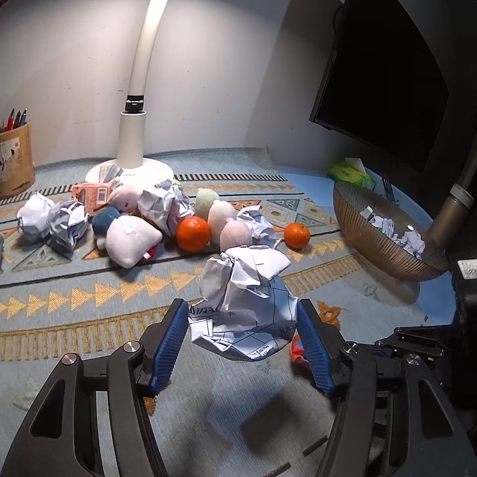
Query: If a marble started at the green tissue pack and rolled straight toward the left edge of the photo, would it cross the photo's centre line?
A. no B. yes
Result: B
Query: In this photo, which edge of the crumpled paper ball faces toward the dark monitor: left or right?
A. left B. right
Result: B
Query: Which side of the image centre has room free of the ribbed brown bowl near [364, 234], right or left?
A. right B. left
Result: B
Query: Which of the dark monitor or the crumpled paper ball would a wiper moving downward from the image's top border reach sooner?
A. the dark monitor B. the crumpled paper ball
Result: A
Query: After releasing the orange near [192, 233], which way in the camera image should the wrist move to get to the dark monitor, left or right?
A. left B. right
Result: B
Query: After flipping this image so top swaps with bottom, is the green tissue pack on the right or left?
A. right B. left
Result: A
